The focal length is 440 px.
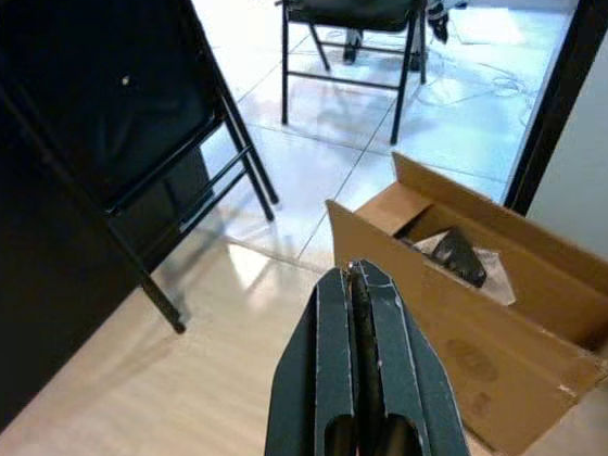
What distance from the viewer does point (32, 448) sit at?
864 mm

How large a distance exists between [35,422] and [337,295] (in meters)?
1.044

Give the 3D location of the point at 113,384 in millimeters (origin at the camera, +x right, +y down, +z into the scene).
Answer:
(-398, 328, 929)

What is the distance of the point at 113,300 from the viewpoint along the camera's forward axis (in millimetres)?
1022

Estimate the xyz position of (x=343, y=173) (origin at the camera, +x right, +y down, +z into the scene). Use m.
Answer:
(0.113, -0.157, 1.269)

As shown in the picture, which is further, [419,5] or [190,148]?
[419,5]

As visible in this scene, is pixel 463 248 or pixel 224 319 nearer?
pixel 463 248

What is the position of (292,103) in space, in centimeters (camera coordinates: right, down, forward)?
(-4.0, -43.2, 154.7)

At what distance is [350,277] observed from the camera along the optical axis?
9.8 cm

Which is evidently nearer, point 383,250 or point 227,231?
point 383,250

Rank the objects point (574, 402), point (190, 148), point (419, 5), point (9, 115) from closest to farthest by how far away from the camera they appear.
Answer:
point (574, 402) < point (9, 115) < point (190, 148) < point (419, 5)

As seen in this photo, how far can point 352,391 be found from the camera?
0.221ft

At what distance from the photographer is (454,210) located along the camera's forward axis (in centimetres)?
71.9

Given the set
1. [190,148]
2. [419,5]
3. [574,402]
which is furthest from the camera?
[419,5]

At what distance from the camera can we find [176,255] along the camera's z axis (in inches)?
44.65

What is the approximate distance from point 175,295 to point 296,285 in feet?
0.948

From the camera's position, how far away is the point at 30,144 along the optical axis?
662mm

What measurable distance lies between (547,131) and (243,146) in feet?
2.134

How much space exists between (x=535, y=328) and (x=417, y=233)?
0.326m

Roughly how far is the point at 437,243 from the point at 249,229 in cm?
55.9

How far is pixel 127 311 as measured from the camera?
1047 millimetres

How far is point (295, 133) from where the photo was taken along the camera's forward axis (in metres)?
1.427

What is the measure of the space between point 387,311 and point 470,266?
2.256ft
